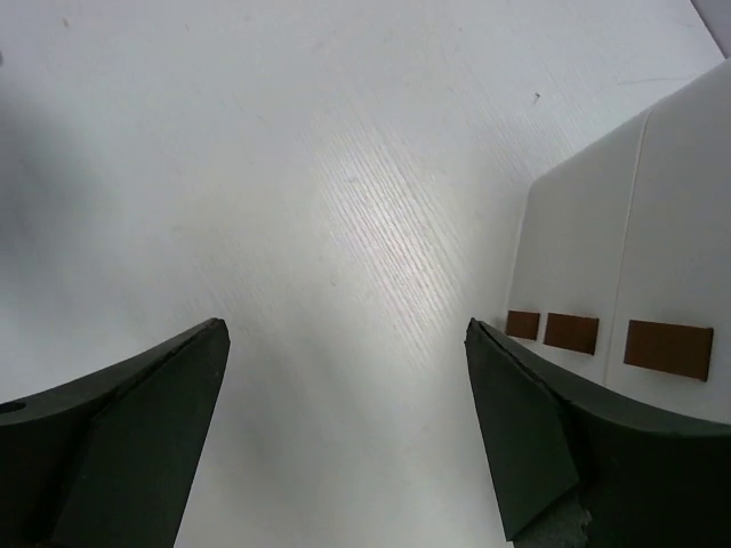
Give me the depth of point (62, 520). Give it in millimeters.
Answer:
71 millimeters
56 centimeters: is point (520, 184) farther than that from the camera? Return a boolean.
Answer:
false
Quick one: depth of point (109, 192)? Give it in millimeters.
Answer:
371 millimeters
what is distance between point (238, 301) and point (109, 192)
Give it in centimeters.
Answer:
14.2 centimeters
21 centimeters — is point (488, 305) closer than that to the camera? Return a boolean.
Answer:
false
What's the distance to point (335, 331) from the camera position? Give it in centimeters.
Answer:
37.3 centimeters
